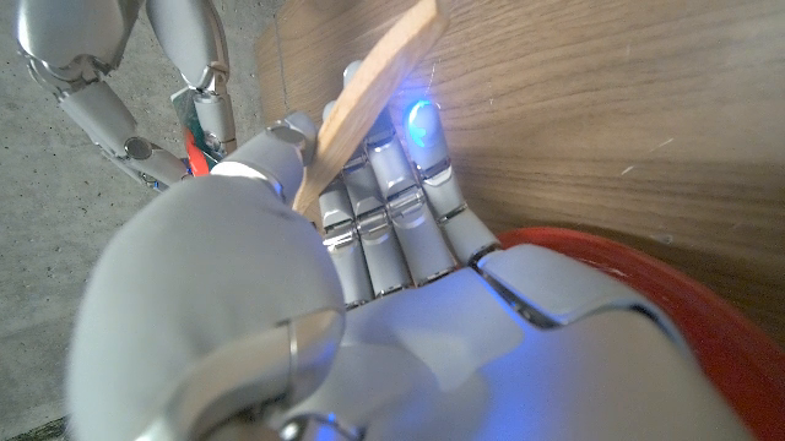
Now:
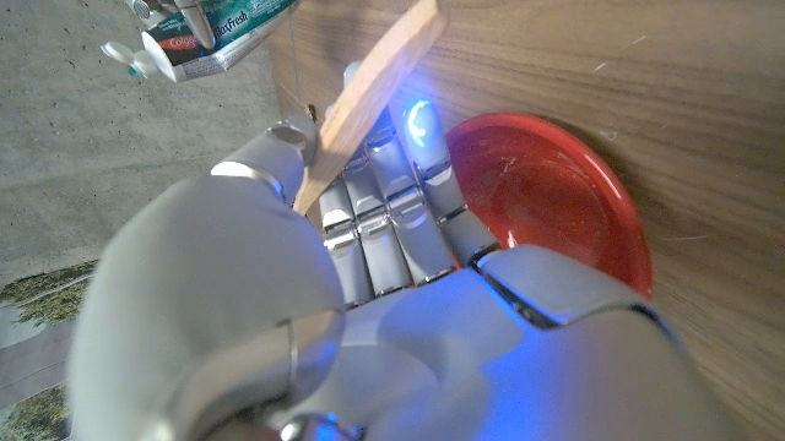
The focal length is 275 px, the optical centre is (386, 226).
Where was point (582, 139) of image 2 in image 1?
[627, 243]
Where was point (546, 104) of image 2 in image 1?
[572, 210]
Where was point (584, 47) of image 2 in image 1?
[602, 153]
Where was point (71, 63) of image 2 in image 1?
[84, 209]
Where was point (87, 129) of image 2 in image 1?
[85, 268]
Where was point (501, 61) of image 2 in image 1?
[509, 172]
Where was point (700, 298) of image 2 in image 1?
out of view
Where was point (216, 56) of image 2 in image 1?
hidden
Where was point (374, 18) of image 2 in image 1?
hidden
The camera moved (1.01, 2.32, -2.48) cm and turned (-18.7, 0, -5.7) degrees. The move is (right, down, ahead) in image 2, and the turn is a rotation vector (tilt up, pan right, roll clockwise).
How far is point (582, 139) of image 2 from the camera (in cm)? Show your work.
Match in image 1: (627, 243)
Lens distortion: small
Without the rotation = (627, 243) rotated by (18.7, 0, 5.7) degrees = (633, 177)
Parallax in x = 633 − 582 = 51 px
Pixels from centre = 633 − 386 = 247 px
Depth = (focal length × move right − pixels from centre × move ahead) / parallax = (275 × 1.01 − 247 × (-2.48)) / 51 = (277.75 − (-612.56)) / 51 = 890.31 / 51 = 17.5 cm
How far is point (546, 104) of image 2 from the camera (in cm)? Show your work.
Match in image 1: (572, 210)
Lens distortion: small, but non-square pixels can throw off triangulation
Depth by eye ≈ 18.1 cm
